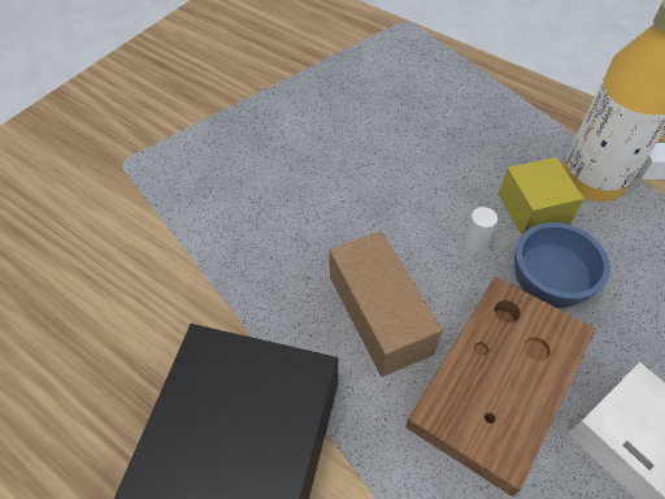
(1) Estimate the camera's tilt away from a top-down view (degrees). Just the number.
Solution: 35
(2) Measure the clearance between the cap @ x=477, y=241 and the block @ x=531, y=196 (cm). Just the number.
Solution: 3
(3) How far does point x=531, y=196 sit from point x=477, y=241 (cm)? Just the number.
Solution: 5
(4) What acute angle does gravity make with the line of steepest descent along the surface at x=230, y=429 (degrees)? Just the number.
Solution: 90
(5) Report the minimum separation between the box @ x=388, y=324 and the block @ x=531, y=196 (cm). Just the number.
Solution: 11
